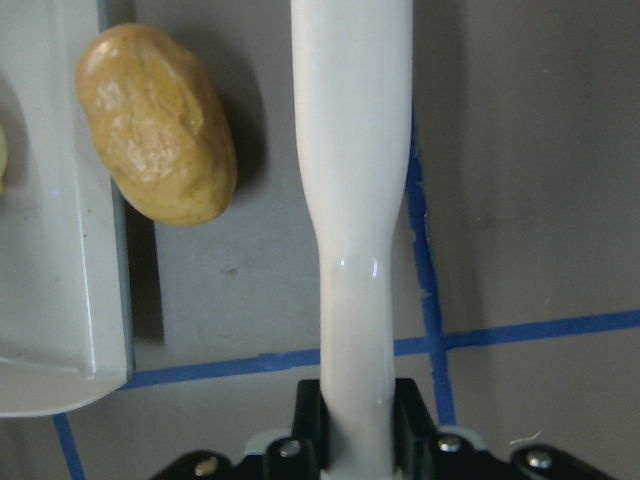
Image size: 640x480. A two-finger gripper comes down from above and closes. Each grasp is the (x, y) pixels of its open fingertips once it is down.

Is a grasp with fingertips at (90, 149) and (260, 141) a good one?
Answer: Yes

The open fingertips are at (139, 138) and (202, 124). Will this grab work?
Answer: No

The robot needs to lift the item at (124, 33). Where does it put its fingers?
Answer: [[91, 147], [254, 114]]

